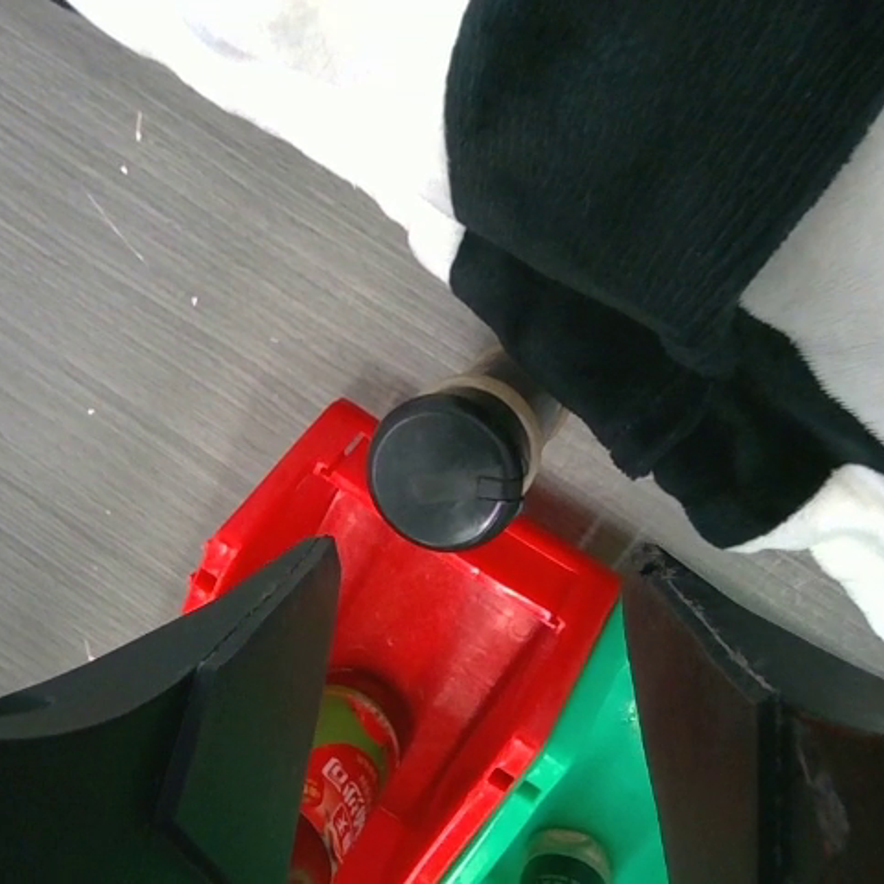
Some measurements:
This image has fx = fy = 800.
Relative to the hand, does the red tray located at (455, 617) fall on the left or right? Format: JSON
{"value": "left"}
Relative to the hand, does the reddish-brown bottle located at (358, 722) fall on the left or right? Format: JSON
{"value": "left"}
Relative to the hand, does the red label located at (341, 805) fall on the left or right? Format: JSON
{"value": "left"}
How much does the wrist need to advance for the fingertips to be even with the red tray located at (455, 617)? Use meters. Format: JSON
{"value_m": 0.074}
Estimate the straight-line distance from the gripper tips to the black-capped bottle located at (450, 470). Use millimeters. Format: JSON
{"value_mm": 49}
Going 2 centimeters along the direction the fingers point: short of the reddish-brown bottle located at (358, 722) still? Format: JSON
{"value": true}
